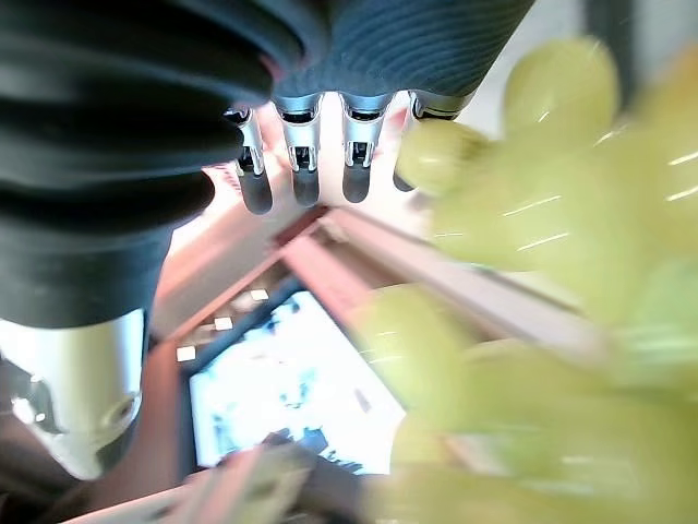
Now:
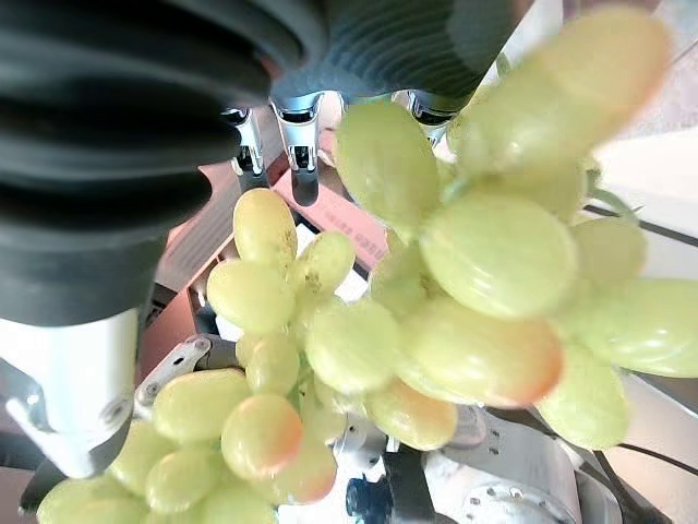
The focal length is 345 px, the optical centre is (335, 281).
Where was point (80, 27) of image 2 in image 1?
on the gripper
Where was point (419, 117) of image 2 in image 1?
on the gripper
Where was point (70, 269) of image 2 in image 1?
on the gripper
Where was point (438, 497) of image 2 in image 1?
out of view
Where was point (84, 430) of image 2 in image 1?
on the gripper
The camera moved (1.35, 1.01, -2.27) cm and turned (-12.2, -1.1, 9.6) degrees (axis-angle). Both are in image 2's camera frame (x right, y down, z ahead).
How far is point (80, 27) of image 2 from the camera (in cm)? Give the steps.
In image 1: it moves with the camera, so can't triangulate
Estimated depth ≈ 3.9 cm
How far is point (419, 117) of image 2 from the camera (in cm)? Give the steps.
In image 1: it moves with the camera, so can't triangulate
Estimated depth ≈ 11.0 cm
